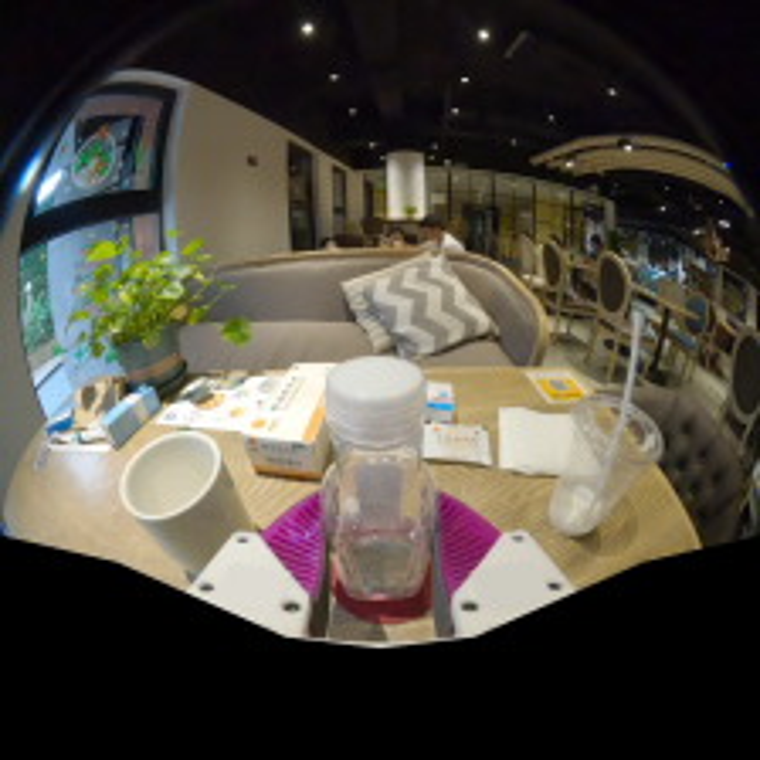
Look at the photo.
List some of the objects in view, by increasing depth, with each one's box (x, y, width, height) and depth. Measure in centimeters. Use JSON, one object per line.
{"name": "clear plastic cup", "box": [550, 394, 112, 142], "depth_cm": 16.3}
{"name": "white cup", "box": [119, 431, 135, 146], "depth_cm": 18.6}
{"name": "white cardboard box", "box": [241, 363, 88, 115], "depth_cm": 25.8}
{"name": "white napkin", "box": [499, 407, 74, 68], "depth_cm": 31.2}
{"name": "white cardboard box", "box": [424, 383, 31, 41], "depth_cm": 37.3}
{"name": "gray zigzag pillow", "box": [363, 254, 132, 106], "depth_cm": 105.4}
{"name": "gray sofa", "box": [180, 248, 366, 125], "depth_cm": 133.6}
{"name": "wooden chair", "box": [584, 251, 71, 132], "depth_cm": 168.0}
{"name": "wooden chair", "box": [543, 241, 54, 102], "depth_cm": 225.6}
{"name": "wooden chair", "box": [516, 234, 30, 65], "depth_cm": 312.1}
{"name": "wooden chair", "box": [332, 231, 34, 17], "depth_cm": 343.3}
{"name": "wooden chair", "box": [363, 217, 20, 31], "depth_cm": 392.8}

